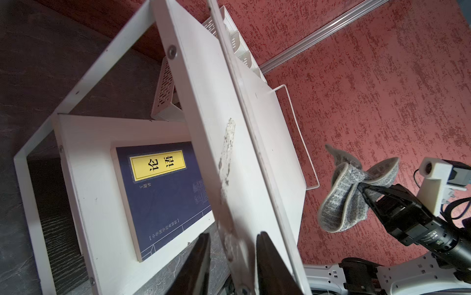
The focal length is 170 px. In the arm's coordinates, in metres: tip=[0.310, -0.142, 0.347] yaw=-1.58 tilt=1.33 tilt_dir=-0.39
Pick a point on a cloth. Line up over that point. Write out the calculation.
Cloth: at (341, 204)
Going straight down, the gripper lands at: (234, 240)
Offset right in the image ≈ 0.281 m
Offset up in the image ≈ 0.090 m
Image right, in the arm's axes = (cos(yaw), sin(yaw)) = (cos(-1.58), sin(-1.58)) = (-0.009, -1.000)
Image up, in the arm's axes = (-sin(yaw), cos(yaw)) = (1.000, -0.009)
Move = offset right × image right + offset up × image up = 0.281 × (-0.009, -1.000) + 0.090 × (1.000, -0.009) = (0.087, -0.282) m
Goal = tip + move = (0.310, -0.142) + (0.087, -0.282) = (0.397, -0.424) m
Distance to move = √(0.087² + (-0.282)²) = 0.295 m
Lined up to begin with (within 0.02 m)? 0.295 ≥ 0.02, so no
